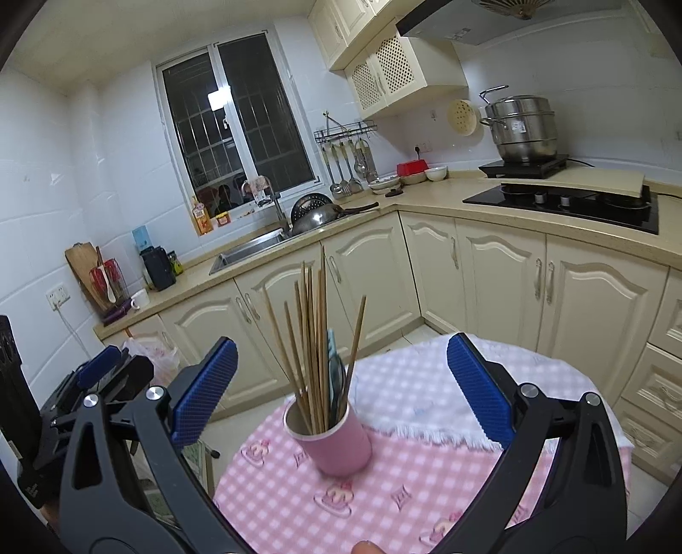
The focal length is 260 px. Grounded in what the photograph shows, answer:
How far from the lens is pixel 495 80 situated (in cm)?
91.7

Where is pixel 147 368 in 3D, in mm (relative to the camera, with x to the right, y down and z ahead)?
(-121, 66, 120)

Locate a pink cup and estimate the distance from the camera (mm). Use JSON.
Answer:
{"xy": [333, 443], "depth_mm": 234}

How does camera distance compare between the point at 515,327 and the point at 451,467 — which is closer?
the point at 451,467

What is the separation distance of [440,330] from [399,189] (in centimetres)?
88.1

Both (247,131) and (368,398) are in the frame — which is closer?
(368,398)

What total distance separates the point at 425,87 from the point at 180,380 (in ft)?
4.562

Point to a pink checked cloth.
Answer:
(273, 490)

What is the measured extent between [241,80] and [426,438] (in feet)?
6.780

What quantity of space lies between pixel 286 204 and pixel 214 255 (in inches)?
23.22

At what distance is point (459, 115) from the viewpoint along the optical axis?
1.233 meters

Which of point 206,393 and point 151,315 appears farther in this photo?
point 151,315

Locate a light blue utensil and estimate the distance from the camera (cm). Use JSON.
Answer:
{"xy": [333, 358], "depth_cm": 28.5}

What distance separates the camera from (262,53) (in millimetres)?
1404

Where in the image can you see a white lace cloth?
(431, 384)

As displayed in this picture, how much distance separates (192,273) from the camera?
4.307 ft

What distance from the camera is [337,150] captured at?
67.12 inches

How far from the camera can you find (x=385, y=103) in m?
1.374

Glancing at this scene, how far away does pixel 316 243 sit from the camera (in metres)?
1.209

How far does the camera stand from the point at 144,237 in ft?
4.176

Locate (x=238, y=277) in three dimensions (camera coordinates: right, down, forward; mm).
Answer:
(-470, 69, 1111)
